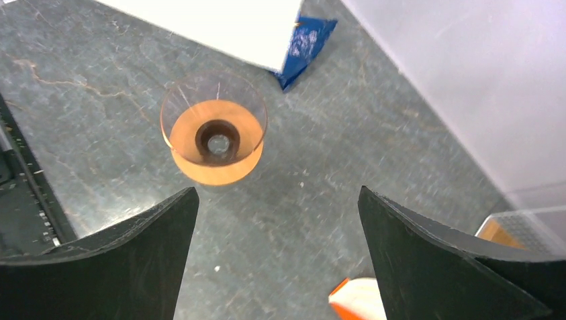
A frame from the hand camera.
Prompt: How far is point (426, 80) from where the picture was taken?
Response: 24.9 inches.

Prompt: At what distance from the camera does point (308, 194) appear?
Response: 21.0 inches from the camera.

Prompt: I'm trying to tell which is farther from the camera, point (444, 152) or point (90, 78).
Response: That's point (444, 152).

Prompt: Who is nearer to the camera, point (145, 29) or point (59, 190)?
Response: That's point (59, 190).

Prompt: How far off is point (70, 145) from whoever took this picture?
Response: It's about 19.2 inches away.

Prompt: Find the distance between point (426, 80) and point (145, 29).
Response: Around 23.7 inches.

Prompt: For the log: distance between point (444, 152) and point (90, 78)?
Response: That's roughly 28.2 inches.

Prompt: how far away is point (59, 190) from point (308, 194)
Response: It comes to 16.4 inches.

